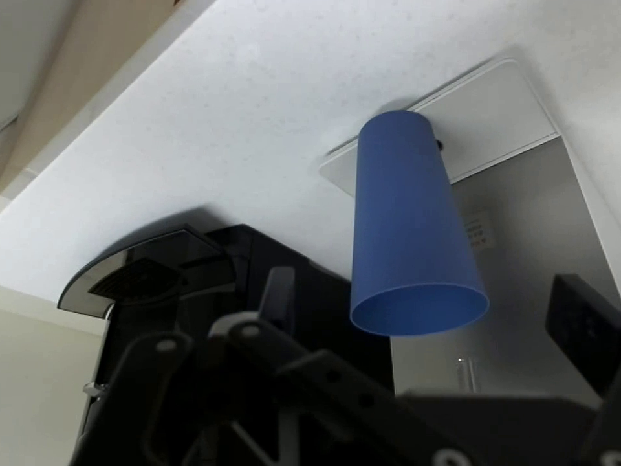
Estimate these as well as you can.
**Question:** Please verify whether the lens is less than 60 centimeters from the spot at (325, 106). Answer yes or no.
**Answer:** Yes.

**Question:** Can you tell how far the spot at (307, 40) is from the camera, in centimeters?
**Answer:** 32.5 centimeters.

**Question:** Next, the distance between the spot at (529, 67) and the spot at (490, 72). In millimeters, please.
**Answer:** 44 millimeters.

